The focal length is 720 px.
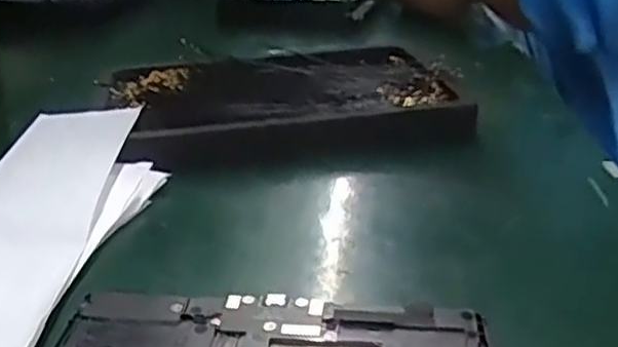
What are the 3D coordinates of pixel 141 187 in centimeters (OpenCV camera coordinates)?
(-9.3, 0.8, 39.4)

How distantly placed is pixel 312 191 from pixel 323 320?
0.147 meters

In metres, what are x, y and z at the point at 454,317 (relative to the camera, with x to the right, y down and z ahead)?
(0.051, 0.051, 0.257)

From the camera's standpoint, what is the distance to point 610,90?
0.680m

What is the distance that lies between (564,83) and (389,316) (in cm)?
45.8

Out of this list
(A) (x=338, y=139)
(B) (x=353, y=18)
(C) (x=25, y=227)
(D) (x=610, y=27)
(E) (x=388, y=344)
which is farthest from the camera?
(B) (x=353, y=18)

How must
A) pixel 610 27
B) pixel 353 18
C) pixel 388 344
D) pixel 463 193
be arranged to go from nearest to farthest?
pixel 388 344, pixel 463 193, pixel 610 27, pixel 353 18

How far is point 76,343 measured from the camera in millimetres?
242

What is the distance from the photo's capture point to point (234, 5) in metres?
0.743

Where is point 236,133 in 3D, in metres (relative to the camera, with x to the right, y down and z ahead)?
(-0.044, -0.024, 0.438)

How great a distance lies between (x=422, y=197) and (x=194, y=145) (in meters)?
0.138

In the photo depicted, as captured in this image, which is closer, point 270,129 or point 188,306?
point 188,306

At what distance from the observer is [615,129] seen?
0.706 metres

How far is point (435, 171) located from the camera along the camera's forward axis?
45.1cm

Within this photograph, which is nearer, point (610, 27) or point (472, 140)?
point (472, 140)

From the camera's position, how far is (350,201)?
14.83 inches

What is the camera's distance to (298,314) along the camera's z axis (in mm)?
258

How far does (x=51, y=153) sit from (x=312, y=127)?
15.7 centimetres

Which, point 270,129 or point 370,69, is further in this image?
point 370,69

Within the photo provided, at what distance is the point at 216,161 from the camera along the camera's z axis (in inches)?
16.95

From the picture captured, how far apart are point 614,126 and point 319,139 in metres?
0.378

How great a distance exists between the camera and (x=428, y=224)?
37.1 centimetres

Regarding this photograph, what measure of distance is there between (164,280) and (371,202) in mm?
116
